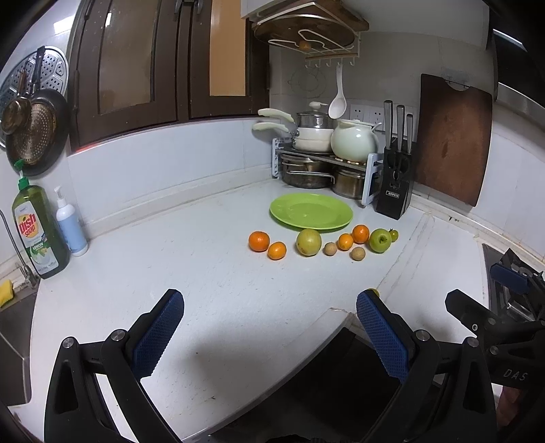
To move the pot rack at 372,177 toward the middle of the image, do I slide it right or left?
=> left
In the camera image, the yellow-green pear-like fruit at 308,242 is present on which side of the knife block at 395,191: left or right?
=> left
If the knife block at 395,191 rolls and bumps the yellow-green pear-like fruit at 308,242, does the yellow-green pear-like fruit at 308,242 get pushed right or left as the camera sees it?
=> left
